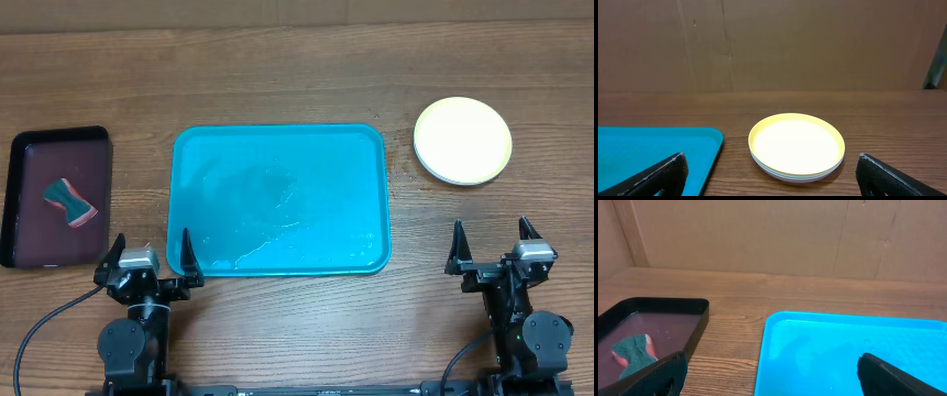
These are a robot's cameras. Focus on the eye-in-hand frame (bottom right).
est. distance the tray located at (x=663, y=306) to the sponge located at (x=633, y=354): 14.2 centimeters.
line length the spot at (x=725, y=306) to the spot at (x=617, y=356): 22.0 centimeters.
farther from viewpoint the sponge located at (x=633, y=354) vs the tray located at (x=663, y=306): The tray.
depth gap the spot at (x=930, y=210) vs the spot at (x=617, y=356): 23.4 centimeters.
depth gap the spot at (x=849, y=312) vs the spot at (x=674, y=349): 12.4 centimeters.
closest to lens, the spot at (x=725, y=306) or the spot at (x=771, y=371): The spot at (x=771, y=371).
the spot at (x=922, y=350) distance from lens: 32.6 centimeters.
